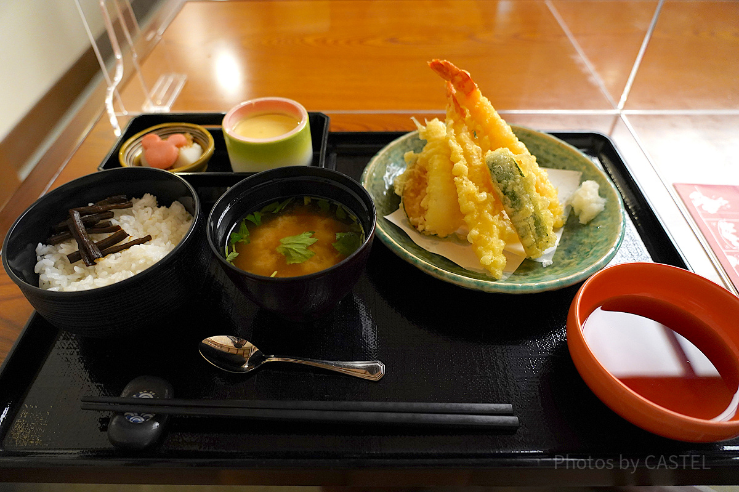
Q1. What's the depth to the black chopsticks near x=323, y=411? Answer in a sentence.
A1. From where the picture was taken, the black chopsticks near x=323, y=411 is about 12.0 inches away.

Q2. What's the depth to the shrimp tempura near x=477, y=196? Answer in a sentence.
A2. From where the picture was taken, the shrimp tempura near x=477, y=196 is about 15.3 inches away.

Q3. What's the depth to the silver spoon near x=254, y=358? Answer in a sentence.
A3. From where the picture was taken, the silver spoon near x=254, y=358 is about 13.2 inches away.

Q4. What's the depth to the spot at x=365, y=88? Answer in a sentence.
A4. From where the picture was taken, the spot at x=365, y=88 is about 25.6 inches away.

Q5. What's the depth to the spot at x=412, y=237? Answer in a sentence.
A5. From where the picture was taken, the spot at x=412, y=237 is about 16.5 inches away.

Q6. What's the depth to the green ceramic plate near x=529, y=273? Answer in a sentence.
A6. From where the picture was taken, the green ceramic plate near x=529, y=273 is about 15.4 inches away.

